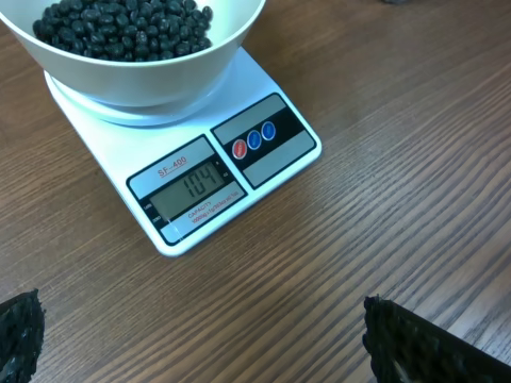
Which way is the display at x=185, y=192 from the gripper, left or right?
left

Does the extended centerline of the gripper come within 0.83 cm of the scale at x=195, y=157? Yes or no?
no

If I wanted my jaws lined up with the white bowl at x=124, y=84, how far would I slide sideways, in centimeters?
left 4.7 cm

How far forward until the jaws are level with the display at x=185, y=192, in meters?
0.145 m

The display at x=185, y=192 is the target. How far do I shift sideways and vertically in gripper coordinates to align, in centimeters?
left 1.8 cm, down 3.3 cm

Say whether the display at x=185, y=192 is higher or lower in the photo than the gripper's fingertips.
higher

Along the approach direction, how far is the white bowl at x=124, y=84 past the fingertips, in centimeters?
12.1 cm

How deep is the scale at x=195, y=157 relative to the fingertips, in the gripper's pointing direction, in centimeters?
16.2 cm

